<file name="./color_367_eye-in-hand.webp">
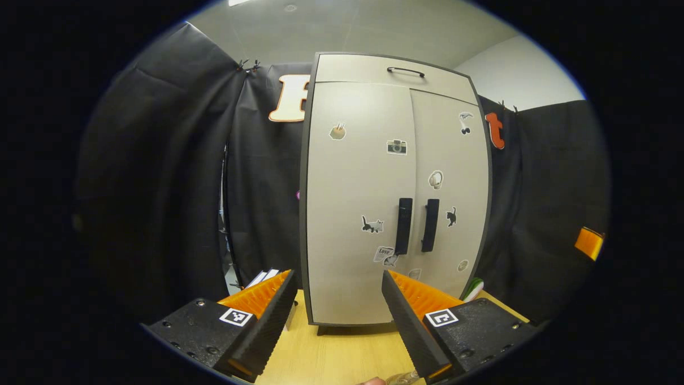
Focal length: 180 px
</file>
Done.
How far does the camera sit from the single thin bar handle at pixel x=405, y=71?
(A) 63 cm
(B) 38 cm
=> (B)
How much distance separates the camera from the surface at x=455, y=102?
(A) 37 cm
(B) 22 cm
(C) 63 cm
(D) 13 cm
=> (A)
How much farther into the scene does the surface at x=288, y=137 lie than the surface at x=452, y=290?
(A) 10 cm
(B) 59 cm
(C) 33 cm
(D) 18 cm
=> (C)
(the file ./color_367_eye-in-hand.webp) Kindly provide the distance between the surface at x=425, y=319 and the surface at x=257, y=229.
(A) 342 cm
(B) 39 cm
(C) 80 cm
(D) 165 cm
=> (C)
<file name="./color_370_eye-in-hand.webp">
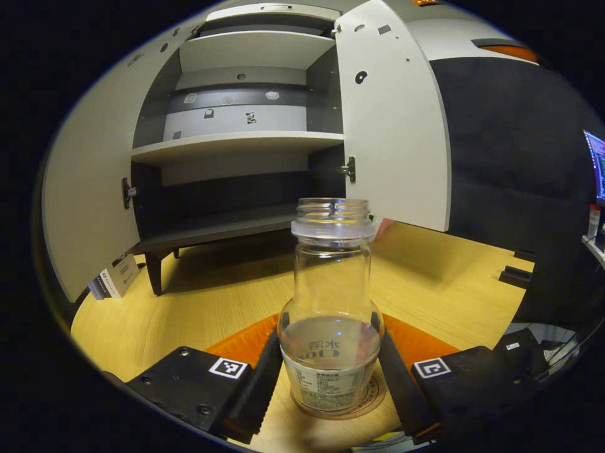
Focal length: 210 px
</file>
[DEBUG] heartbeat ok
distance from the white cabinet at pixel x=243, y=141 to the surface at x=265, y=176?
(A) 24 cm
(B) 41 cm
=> (A)
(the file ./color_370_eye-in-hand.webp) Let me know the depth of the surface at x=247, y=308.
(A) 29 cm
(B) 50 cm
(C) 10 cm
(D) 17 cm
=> (A)
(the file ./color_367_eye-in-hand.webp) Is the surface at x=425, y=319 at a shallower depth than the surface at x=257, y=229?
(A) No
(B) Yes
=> (B)
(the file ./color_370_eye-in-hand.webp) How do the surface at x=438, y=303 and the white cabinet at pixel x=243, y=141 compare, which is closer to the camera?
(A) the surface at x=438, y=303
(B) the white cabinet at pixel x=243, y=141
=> (A)
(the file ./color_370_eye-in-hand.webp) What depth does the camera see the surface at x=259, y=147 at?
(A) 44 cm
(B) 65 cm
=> (A)
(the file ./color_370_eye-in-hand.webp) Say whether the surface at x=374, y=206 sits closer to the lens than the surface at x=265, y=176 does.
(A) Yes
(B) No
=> (A)
